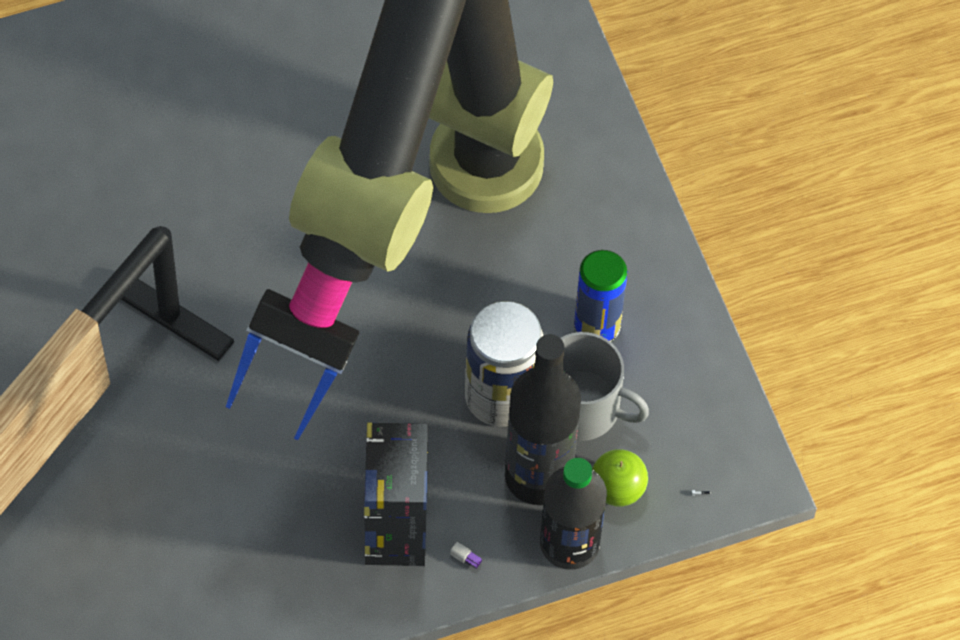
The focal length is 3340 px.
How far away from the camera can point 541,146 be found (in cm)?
389.0

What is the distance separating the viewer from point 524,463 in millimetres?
3624

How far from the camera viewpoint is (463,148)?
3831mm

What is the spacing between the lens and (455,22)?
331.4 cm

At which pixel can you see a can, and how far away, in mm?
(600,294), 3695 mm

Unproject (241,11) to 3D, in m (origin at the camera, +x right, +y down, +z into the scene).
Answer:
(-0.287, -0.371, 4.011)

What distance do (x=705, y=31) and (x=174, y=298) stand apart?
5.255ft

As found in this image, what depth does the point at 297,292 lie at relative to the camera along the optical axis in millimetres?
3402

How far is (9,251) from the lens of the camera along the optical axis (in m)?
3.844

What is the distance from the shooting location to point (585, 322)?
148.13 inches

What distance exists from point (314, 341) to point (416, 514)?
25.1 cm

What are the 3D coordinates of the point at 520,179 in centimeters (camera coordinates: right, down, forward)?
(4.7, -16.3, 386.6)

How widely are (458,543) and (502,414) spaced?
0.517ft

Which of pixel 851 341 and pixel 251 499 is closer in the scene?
pixel 251 499

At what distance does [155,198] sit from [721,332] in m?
0.675

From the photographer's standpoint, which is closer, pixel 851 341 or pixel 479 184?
pixel 479 184

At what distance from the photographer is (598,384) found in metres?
3.775
